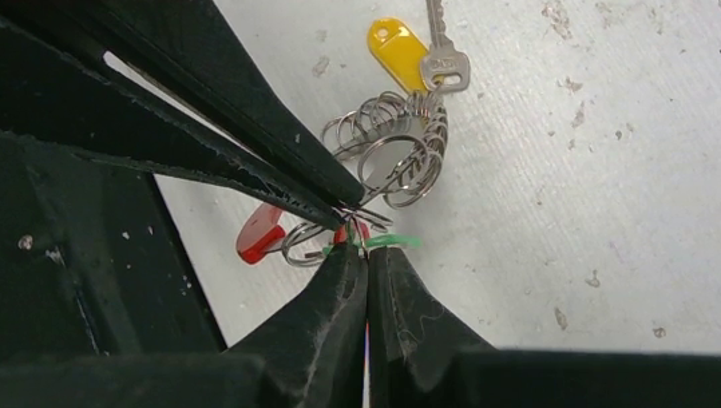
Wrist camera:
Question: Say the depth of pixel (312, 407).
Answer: 6.1 cm.

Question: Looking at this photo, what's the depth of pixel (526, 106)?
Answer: 28.4 cm.

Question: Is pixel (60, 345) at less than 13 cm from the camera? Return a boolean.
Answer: False

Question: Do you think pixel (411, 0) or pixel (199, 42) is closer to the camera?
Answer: Pixel (199, 42).

